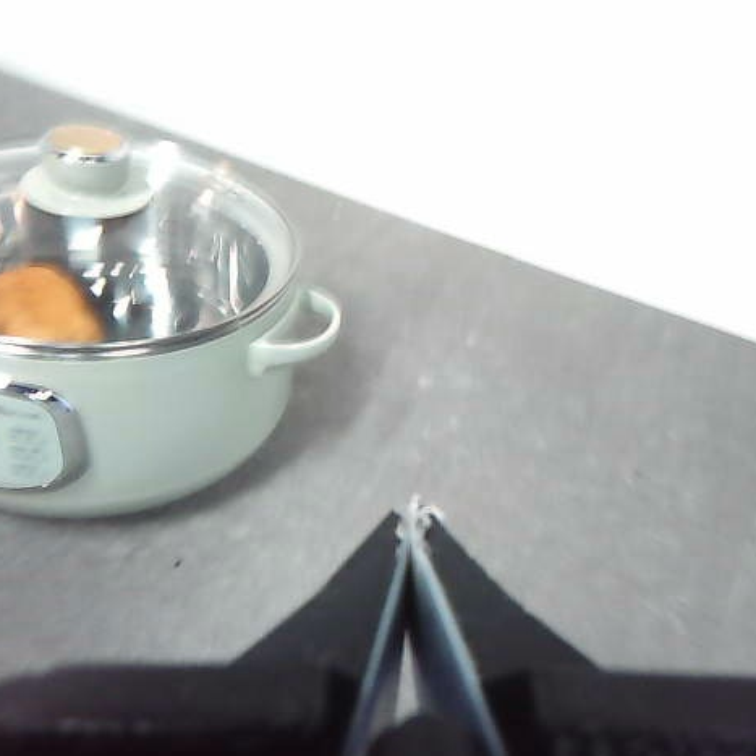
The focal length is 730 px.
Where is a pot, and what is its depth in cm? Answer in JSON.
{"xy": [96, 403], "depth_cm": 36.7}
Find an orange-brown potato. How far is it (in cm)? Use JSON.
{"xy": [38, 303], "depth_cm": 42.2}
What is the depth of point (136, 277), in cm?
48.1
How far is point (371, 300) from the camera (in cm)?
67.8
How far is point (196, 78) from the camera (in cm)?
81.8
